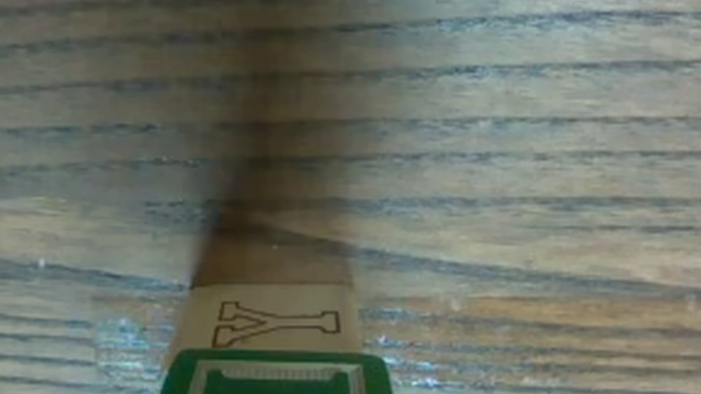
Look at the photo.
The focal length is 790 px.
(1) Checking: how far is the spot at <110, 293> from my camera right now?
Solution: Close to 0.140 m.
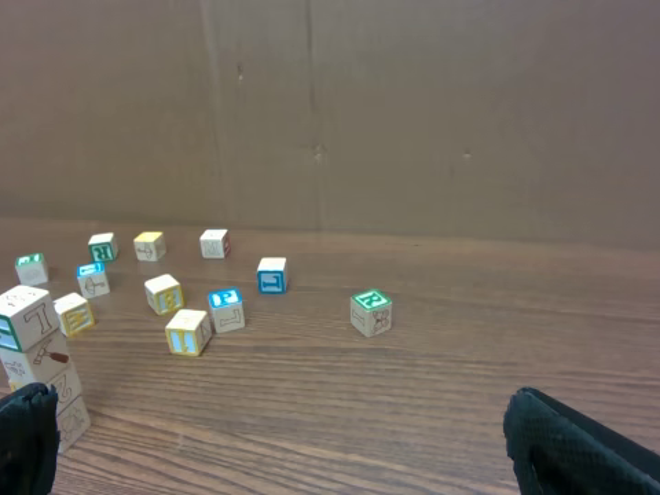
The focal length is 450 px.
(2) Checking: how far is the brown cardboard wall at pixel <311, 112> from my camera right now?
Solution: Close to 0.582 m.
